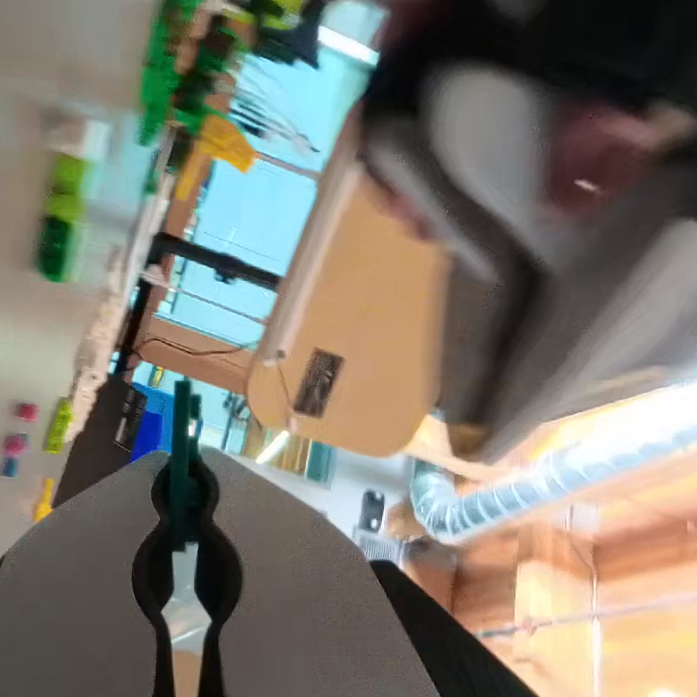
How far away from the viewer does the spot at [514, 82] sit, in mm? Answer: 129 mm
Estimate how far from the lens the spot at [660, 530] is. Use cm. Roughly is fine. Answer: 347 cm
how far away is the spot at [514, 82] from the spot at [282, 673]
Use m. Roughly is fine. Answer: 0.11 m
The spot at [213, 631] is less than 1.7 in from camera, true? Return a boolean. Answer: false
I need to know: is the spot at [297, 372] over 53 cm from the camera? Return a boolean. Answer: true
